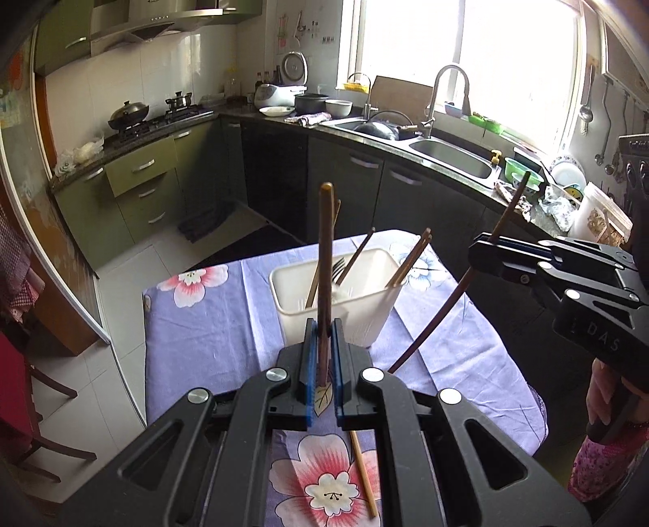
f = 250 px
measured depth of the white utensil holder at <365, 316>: 28.5 cm
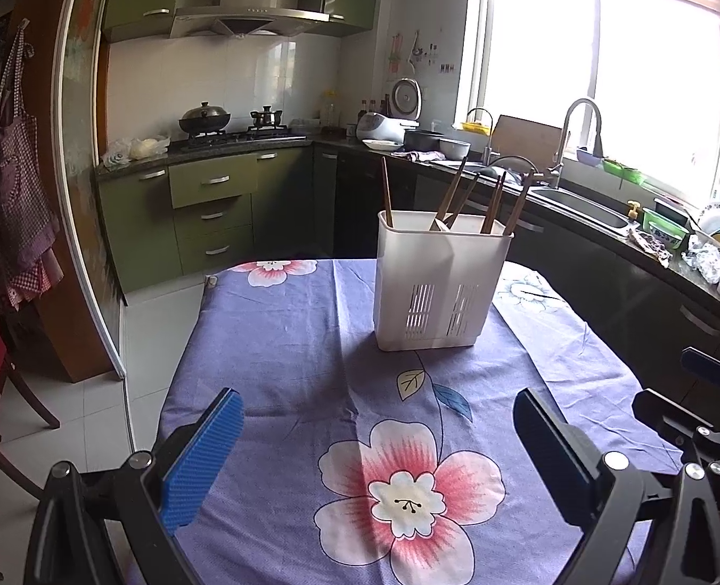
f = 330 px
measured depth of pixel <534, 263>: 91.4 cm
